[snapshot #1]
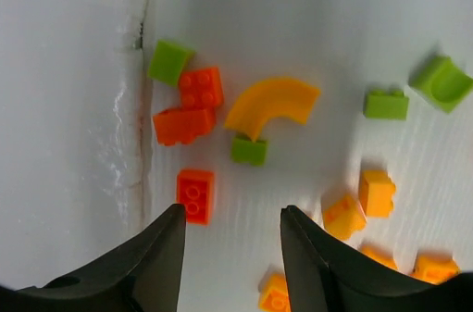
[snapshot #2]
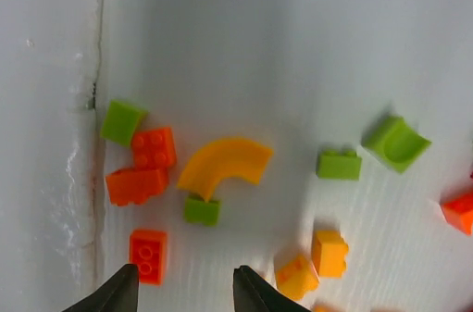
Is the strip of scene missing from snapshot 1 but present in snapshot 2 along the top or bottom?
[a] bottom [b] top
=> b
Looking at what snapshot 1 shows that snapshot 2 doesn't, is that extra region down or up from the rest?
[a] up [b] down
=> b
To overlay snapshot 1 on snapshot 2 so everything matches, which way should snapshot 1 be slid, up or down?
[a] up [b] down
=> b
